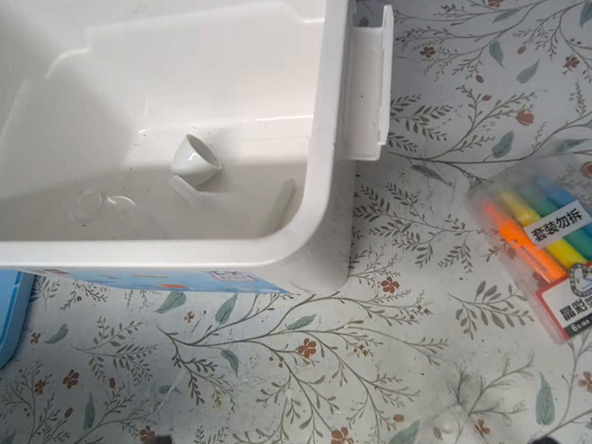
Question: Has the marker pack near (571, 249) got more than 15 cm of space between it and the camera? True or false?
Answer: True.

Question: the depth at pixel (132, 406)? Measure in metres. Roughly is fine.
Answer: 0.36 m.

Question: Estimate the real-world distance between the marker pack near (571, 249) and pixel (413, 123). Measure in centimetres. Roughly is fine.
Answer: 19 cm.

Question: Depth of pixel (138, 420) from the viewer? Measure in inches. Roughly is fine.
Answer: 14 in.

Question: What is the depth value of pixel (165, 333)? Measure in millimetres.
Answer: 374 mm.

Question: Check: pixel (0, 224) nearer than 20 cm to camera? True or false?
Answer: False.

